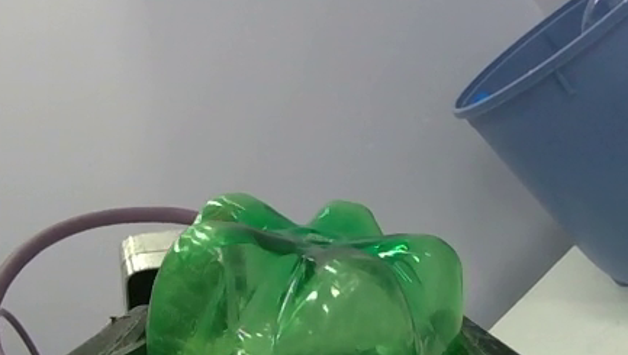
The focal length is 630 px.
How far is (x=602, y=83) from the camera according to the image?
535 millimetres

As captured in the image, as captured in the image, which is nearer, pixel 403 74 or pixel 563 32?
pixel 563 32

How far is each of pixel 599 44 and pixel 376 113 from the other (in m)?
0.36

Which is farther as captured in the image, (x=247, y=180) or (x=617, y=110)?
(x=247, y=180)

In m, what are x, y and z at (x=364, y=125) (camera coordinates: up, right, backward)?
(0.067, 0.067, -0.843)

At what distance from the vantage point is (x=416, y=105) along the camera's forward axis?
0.86 m

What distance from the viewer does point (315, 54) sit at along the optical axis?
0.83 metres

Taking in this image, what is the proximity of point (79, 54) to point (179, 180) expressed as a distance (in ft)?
0.62

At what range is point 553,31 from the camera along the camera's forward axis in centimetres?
74.0

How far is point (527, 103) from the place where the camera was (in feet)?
1.84

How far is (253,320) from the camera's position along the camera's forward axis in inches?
4.24

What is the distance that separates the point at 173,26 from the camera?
2.613 feet

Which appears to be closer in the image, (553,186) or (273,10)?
(553,186)

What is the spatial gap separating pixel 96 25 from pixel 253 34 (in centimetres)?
19.0

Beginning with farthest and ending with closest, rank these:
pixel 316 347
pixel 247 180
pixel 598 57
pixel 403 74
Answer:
pixel 403 74, pixel 247 180, pixel 598 57, pixel 316 347

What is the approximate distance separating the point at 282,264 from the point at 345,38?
0.76 meters

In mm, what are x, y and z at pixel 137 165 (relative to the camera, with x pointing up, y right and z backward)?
(13, -216, -774)

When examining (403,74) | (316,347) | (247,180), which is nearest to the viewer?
(316,347)

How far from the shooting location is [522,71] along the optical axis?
751 mm

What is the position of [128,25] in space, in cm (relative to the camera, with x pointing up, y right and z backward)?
(18.3, -22.6, -78.5)

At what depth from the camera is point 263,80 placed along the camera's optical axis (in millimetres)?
817

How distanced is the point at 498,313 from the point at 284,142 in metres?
0.38

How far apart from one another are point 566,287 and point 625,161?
0.874ft
